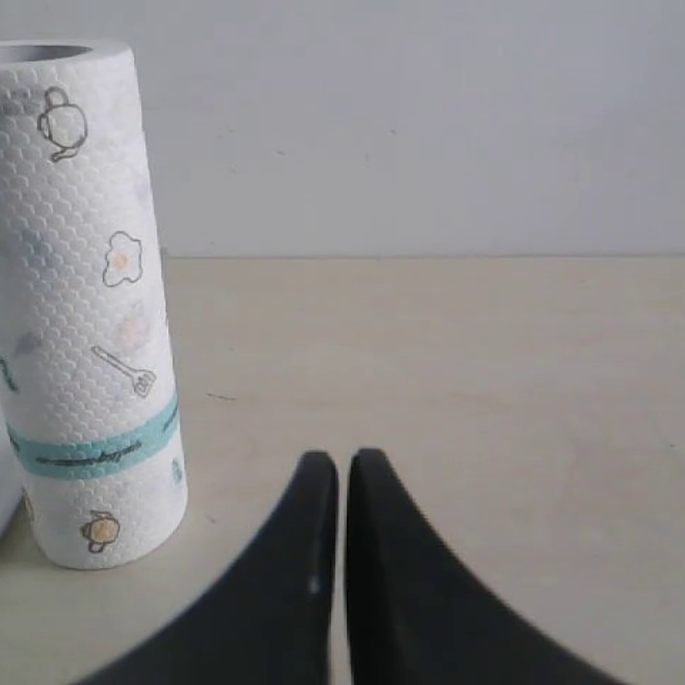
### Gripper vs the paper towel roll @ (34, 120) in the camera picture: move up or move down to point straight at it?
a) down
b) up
b

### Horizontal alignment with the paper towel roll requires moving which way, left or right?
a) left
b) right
a

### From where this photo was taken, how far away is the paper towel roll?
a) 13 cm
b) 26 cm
b

